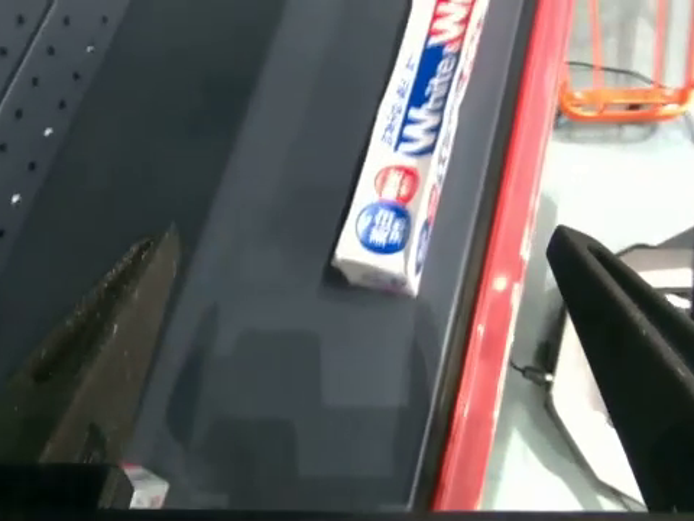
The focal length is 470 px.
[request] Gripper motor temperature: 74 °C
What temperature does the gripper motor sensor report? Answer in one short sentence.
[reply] The gripper motor is at 74 °C.
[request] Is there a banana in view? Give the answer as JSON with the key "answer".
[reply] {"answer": "no"}
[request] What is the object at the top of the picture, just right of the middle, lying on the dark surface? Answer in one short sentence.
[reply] It is a white toothpaste box with red and blue printing.
[request] please estimate depth for pixel x=175, y=350
[reply] Approximately 0.254 meters
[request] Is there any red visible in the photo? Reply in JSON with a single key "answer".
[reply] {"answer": "yes"}
